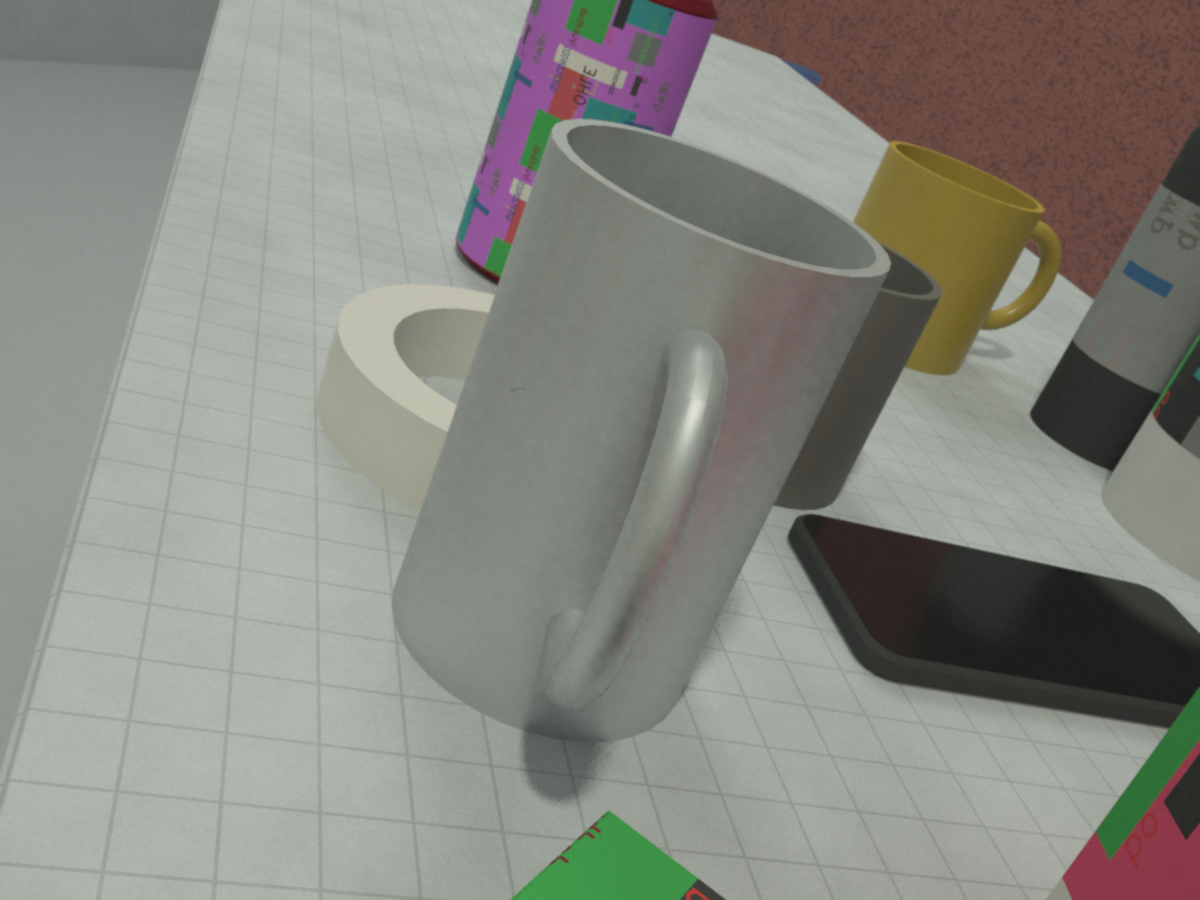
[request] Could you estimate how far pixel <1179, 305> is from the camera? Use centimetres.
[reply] Estimated at 51.6 centimetres.
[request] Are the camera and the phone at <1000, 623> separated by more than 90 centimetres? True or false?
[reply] false
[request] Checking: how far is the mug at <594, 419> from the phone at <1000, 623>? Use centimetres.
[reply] It comes to 18.6 centimetres.
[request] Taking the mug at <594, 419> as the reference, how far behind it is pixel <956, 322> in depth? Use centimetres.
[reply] Around 33.8 centimetres deeper.
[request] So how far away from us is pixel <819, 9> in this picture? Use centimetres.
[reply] Its depth is about 313.8 centimetres.
